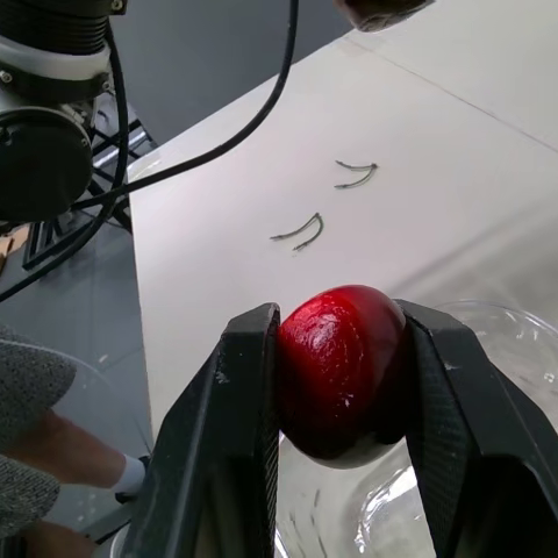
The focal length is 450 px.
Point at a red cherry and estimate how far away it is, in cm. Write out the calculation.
Location: (345, 359)
Edge pixels: (337, 467), (349, 287)
Apparent span = √((349 - 337)² + (467 - 287)²) = 180 px
Real span ≈ 3.3 cm
Depth = focal length × real span / apparent span = 450 × 3.3 / 180 = 8.2 cm
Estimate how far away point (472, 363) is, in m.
0.068
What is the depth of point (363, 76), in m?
0.584
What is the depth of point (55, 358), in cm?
85.5
